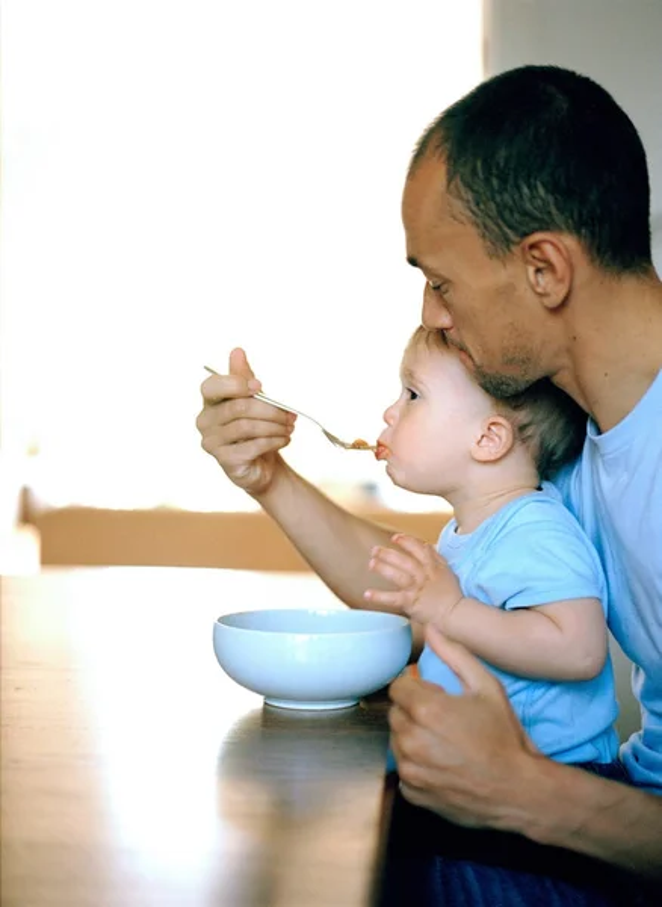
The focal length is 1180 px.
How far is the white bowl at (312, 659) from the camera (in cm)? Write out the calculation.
Endpoints: (212, 646), (412, 646)
True size: about 18.2 cm
Apparent size = 412 - 212 = 200 px
Distance from the camera = focal length * true size / apparent size = 1180 * 18.2 / 200 = 107.4 cm
